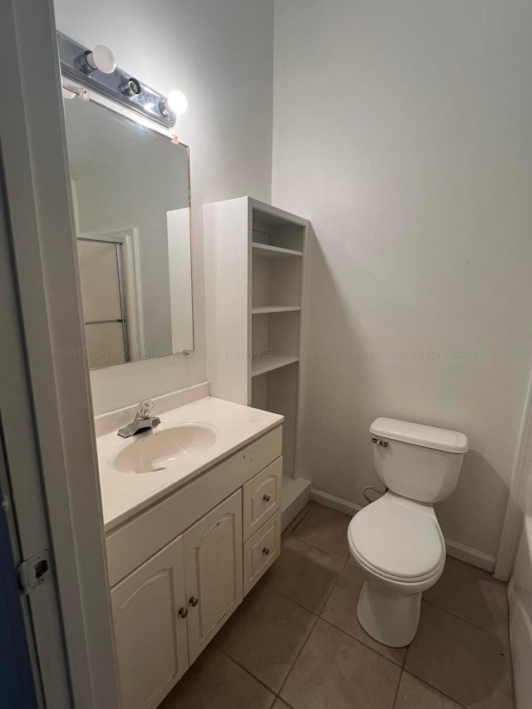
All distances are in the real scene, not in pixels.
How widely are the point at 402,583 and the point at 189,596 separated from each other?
2.44ft

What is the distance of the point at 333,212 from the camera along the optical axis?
1.81 metres

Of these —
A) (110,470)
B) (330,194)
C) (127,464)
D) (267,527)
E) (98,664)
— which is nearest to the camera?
(98,664)

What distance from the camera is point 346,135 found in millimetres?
1704

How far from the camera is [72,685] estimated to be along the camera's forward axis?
1.87 ft

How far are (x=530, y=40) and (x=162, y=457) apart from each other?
7.29 feet

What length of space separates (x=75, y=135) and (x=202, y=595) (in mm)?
1608

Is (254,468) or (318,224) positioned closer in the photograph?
(254,468)

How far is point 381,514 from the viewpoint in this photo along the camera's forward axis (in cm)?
146

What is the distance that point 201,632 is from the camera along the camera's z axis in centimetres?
113

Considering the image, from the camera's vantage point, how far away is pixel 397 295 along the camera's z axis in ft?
5.56

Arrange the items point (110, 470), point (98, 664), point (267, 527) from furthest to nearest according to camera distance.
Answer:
point (267, 527), point (110, 470), point (98, 664)

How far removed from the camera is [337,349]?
192 centimetres

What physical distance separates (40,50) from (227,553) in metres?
1.39

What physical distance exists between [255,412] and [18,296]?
1146 mm

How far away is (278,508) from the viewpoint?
1527 mm

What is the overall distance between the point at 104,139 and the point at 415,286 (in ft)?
4.86

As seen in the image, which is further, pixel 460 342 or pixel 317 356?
pixel 317 356

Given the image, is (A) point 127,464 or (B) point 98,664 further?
(A) point 127,464

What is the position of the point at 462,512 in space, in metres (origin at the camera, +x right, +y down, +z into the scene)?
(1.03, 0.83, 1.69)

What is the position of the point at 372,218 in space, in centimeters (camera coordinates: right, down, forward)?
(56, -72, 170)

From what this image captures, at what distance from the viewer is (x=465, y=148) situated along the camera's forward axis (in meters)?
1.45

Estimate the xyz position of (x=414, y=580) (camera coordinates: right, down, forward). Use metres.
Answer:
(0.53, 0.81, 1.16)
